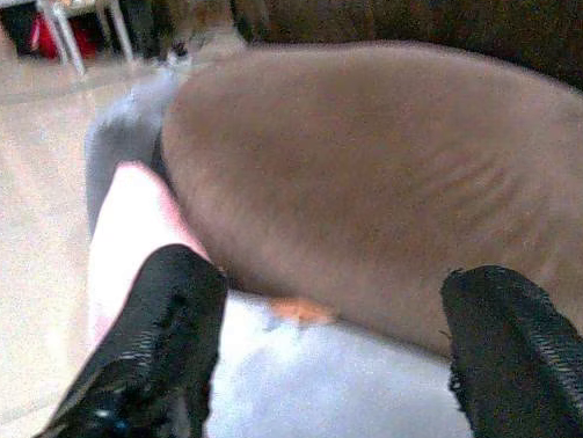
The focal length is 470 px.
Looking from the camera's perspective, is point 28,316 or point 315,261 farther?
point 28,316

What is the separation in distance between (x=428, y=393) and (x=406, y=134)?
0.925 feet

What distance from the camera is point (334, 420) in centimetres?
31.6

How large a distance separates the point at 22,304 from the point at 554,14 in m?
1.033

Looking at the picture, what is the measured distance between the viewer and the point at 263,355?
34.7cm

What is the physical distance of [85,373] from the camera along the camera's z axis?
6.1 cm

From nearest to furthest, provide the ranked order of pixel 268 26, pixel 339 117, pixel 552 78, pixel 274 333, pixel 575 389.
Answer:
pixel 575 389 → pixel 274 333 → pixel 339 117 → pixel 552 78 → pixel 268 26

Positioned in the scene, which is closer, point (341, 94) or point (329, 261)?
point (329, 261)

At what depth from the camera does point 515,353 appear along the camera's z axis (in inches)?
2.74

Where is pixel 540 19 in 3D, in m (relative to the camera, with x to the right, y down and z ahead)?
(0.340, -0.272, 0.642)

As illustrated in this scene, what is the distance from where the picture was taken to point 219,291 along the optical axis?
0.092 m

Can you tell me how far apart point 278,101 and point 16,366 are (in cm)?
66.0

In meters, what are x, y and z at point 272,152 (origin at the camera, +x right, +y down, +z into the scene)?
(-0.020, -0.071, 0.509)

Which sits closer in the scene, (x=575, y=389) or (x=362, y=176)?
(x=575, y=389)

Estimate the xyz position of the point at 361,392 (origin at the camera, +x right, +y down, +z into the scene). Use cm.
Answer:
(4.7, 11.8, 31.5)

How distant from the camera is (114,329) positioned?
68 millimetres

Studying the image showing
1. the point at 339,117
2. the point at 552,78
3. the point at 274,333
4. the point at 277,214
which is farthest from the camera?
the point at 552,78

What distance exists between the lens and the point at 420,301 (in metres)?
0.370

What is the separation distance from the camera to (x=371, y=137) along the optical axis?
0.498 m

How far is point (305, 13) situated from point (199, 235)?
489 millimetres

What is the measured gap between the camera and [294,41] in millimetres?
837

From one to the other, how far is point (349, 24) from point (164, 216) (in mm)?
507

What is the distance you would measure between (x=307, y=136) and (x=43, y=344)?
658mm
